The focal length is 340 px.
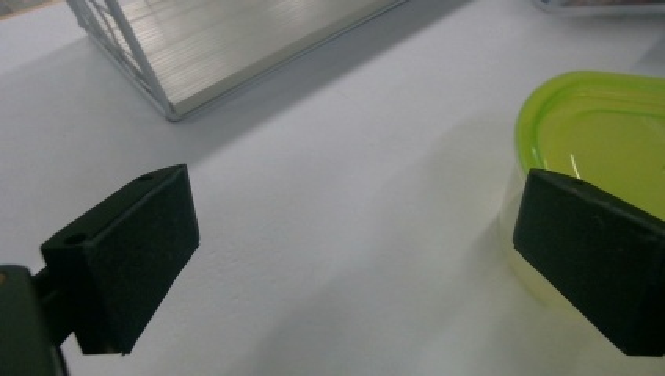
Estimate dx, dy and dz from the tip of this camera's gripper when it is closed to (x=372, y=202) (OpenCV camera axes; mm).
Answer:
(11, 6, 71)

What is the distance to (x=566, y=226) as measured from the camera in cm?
7.8

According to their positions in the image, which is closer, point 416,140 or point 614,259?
point 614,259

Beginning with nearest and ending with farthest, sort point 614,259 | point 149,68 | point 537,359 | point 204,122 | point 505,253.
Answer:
point 614,259, point 537,359, point 505,253, point 149,68, point 204,122

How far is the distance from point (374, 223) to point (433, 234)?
3.0 cm

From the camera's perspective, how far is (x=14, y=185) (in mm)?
194

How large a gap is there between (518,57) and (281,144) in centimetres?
19.7

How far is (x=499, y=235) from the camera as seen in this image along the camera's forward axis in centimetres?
17.1

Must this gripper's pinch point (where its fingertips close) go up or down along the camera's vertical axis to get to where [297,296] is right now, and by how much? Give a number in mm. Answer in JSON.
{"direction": "down", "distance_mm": 47}

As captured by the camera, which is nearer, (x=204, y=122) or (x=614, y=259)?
(x=614, y=259)

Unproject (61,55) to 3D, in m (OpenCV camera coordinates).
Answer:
(-0.218, -0.107, 0.271)

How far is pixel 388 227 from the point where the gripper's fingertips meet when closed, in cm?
6.7

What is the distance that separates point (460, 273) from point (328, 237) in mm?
65

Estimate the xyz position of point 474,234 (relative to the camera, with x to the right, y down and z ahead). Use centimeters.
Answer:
(7.2, 2.3, 17.2)

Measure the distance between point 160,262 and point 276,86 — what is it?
0.188 metres

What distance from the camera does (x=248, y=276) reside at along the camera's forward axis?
15.8cm

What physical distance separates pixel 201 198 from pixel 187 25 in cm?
16.4

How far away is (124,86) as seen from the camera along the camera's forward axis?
0.807 feet

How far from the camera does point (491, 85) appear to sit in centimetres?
24.1

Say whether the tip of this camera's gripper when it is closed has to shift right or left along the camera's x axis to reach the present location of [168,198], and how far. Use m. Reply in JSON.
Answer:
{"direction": "left", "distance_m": 0.049}

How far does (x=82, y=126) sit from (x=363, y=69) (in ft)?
0.643

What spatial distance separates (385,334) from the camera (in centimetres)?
14.3

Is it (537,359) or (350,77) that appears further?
(350,77)

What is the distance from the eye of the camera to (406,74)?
0.818 ft

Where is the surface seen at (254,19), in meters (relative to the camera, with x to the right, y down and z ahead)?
(-0.062, -0.135, 0.271)

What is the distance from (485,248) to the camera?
0.167m

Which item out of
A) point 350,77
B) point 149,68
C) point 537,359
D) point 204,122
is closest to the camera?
point 537,359
